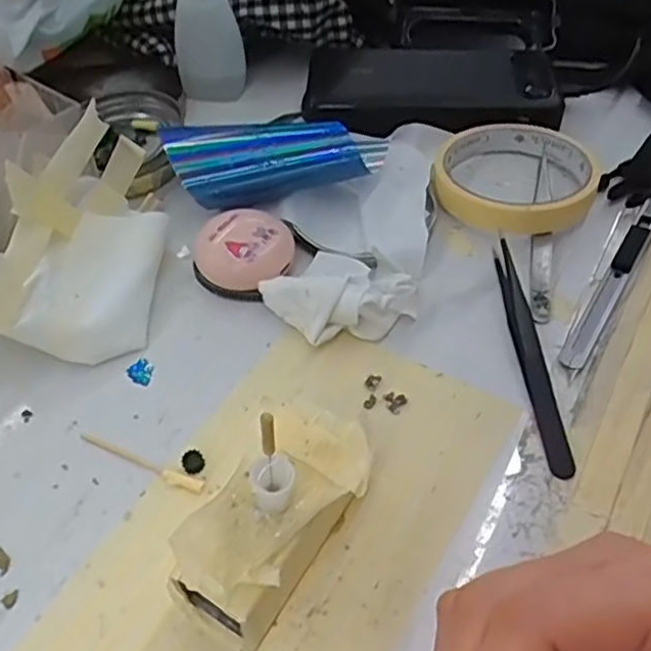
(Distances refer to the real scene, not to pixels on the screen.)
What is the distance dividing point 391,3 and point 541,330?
282mm

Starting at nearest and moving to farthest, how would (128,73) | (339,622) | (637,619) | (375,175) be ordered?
(637,619)
(339,622)
(375,175)
(128,73)

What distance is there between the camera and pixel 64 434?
287 mm

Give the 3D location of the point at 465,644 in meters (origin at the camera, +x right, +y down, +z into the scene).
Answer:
(0.035, 0.079, 0.169)

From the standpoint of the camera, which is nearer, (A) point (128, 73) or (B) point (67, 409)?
(B) point (67, 409)

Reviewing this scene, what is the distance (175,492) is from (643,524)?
7.13 inches

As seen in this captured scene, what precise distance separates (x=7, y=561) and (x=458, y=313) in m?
0.22

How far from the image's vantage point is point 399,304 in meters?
0.32

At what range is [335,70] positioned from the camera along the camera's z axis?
0.43 meters

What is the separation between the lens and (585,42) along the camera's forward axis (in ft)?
1.82

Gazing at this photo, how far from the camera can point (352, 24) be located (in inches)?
18.27

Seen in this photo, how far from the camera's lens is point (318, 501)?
231 mm

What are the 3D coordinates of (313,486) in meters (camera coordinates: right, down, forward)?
(-0.004, 0.056, 0.234)

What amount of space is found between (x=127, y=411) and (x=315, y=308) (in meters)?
0.09

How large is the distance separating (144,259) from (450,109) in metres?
0.21

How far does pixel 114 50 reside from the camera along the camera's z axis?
0.48 metres

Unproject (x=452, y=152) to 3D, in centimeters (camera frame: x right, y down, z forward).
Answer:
(7.3, -10.0, 39.2)

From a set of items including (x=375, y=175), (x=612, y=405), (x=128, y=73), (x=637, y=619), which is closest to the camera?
(x=637, y=619)

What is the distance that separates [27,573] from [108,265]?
143 mm

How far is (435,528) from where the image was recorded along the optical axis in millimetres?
259

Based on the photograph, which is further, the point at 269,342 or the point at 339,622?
the point at 269,342

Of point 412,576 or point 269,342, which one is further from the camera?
point 269,342

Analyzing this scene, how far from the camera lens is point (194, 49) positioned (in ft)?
1.44
